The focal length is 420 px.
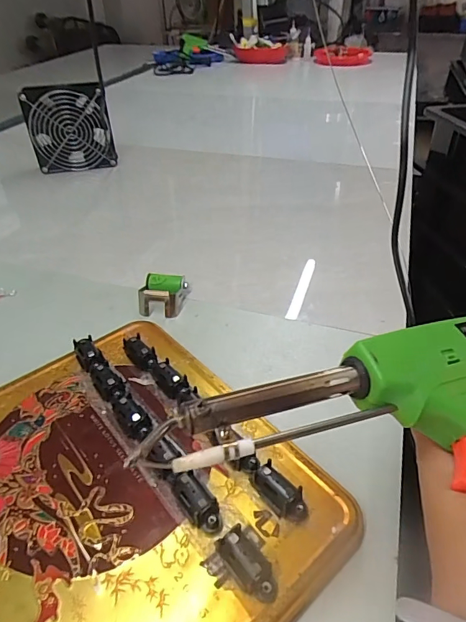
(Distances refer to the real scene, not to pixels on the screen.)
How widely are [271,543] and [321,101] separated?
109.3 cm

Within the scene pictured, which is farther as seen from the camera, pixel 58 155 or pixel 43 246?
pixel 58 155

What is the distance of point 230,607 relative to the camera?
0.20 metres

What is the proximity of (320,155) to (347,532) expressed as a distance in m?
1.18

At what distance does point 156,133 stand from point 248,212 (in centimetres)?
74.5

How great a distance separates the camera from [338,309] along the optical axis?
399 mm

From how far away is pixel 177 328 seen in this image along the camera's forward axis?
38.0 cm

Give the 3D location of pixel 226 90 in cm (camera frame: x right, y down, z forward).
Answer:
(-1.7, -56.8, 109.5)

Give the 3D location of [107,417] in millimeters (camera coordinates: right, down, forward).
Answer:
(-86, 73, 290)

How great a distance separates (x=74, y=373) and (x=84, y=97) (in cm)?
49.0

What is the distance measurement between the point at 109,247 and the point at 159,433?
1.254 feet

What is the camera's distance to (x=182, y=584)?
211 mm

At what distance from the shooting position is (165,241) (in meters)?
0.52

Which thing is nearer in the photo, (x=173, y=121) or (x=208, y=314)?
(x=208, y=314)

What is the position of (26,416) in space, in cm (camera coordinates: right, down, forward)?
(-14.2, 7.2, 29.2)

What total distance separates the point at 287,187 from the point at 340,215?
113mm

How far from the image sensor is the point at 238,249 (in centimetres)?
49.6

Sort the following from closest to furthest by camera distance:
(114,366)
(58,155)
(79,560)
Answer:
1. (79,560)
2. (114,366)
3. (58,155)

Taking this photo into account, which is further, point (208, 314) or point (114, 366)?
point (208, 314)

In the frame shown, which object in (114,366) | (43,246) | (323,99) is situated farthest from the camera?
(323,99)

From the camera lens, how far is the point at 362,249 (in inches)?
18.83

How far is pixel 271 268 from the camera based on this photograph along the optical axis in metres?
0.46

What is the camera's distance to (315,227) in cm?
53.2
